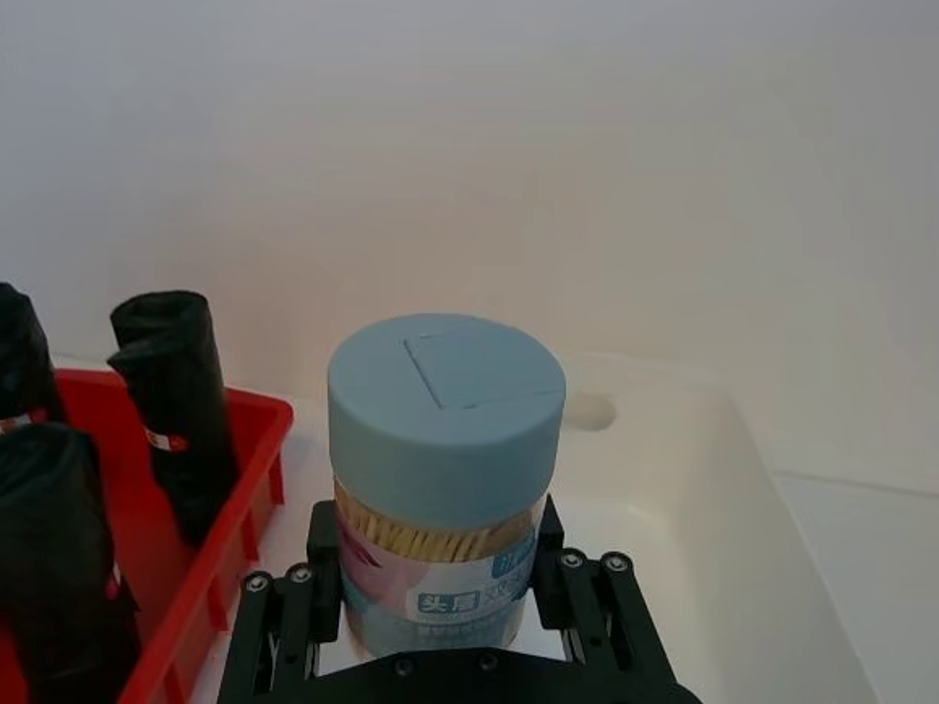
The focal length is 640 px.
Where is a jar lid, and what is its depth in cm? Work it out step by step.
Position in the image: (446, 401)
Endpoints: (330, 421), (560, 421)
Apparent size = 560 − 330 = 230 px
Real size ≈ 4.0 cm
Distance = focal length × real size ÷ apparent size = 640 × 4.0 ÷ 230 = 11.1 cm
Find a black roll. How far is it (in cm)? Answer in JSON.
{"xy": [25, 497], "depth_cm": 21.6}
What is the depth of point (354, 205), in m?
0.434
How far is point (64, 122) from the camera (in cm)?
44.3
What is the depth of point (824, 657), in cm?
24.2
